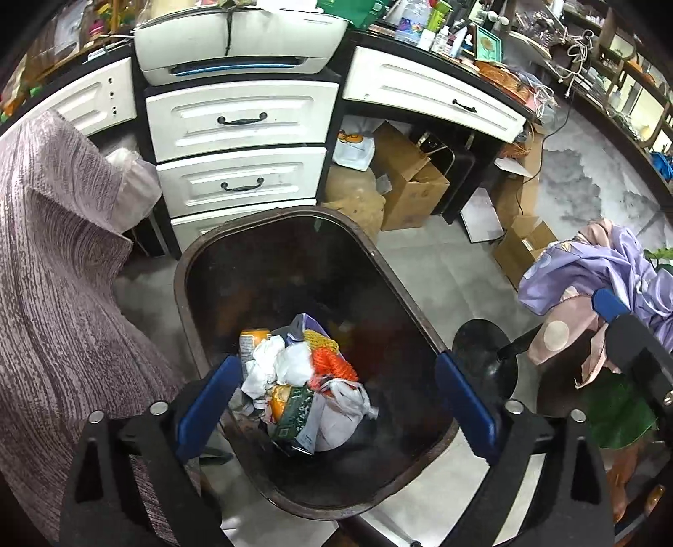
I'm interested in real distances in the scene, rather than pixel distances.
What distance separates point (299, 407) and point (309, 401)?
0.056ft

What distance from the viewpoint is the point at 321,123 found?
0.548 metres

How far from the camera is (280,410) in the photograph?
0.358 metres

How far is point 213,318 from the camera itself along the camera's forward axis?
305 mm

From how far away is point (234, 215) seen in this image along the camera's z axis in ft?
2.225

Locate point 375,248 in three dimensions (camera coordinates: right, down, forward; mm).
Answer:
(44, -38, 287)

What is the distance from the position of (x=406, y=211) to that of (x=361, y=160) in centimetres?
30.7

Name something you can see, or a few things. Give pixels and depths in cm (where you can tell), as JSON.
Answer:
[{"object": "white drawers", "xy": [239, 122], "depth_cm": 44.9}, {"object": "trash bin", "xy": [294, 252], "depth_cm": 33.6}, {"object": "purple-grey cloth", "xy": [55, 274]}]

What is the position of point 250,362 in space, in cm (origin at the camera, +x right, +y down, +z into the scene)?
(-14.3, 13.2, 39.5)

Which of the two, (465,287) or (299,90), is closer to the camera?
(299,90)

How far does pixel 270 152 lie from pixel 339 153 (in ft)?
1.103

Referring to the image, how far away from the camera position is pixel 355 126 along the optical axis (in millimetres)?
895

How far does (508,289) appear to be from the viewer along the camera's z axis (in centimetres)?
111.0

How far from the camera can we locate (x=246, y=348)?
1.357 feet

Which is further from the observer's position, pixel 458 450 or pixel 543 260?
pixel 458 450

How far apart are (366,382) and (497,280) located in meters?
1.079

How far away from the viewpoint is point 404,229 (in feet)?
3.754

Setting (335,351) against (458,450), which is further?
(458,450)
